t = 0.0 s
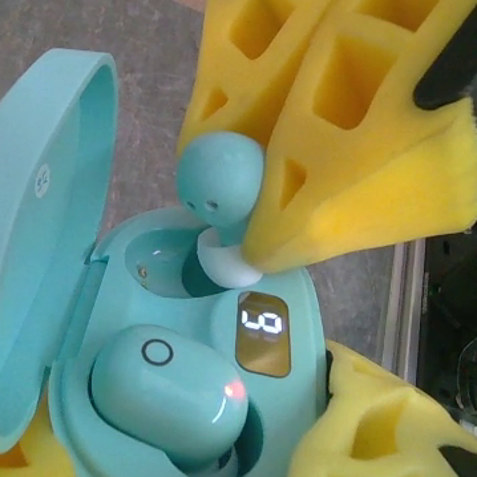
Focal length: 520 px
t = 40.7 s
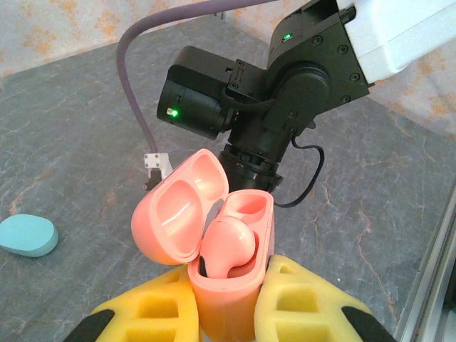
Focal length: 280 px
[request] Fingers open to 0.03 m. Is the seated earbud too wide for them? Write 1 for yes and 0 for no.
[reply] 0
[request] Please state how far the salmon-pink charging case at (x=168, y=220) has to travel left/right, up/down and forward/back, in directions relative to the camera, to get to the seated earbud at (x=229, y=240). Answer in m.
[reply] right by 0.017 m, down by 0.004 m, back by 0.005 m
